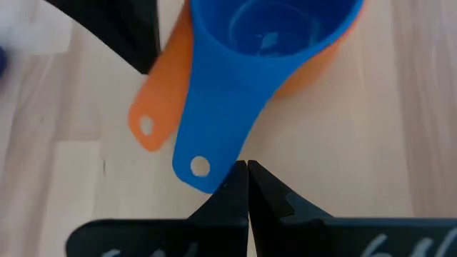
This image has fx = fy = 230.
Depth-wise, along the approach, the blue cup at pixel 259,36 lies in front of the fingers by seven centimetres.
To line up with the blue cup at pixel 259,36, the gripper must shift right.
